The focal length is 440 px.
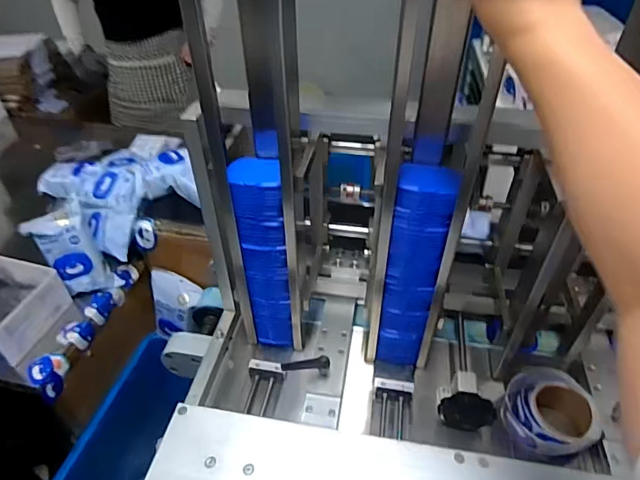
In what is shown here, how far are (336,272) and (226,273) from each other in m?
0.200

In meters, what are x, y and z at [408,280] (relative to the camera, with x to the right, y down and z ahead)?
(0.119, 0.055, 0.598)

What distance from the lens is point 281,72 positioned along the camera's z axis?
0.438m

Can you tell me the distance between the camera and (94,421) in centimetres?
108.4

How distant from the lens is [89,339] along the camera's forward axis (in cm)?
101.5

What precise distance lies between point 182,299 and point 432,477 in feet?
2.698

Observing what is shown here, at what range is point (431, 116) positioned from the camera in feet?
1.662

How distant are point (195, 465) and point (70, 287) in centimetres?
65.6

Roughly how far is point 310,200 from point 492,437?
0.450m

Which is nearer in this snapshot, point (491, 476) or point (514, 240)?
point (491, 476)

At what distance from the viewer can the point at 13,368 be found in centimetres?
92.7

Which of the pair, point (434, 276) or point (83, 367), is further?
point (83, 367)

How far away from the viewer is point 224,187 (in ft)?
1.773

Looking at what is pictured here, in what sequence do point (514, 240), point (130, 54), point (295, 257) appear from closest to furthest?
point (295, 257)
point (514, 240)
point (130, 54)

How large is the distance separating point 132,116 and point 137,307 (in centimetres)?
95.5

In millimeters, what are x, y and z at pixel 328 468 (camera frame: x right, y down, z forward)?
(11, 290, 563)

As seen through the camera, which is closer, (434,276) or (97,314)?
(434,276)

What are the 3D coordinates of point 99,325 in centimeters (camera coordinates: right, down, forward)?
(-51.1, 19.9, 103.1)

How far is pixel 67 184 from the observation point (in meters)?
1.381

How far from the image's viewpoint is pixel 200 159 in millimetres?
558

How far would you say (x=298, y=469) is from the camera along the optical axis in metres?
0.560

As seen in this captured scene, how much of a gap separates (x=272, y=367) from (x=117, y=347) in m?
0.683

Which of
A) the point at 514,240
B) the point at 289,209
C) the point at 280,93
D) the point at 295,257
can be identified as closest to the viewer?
the point at 280,93
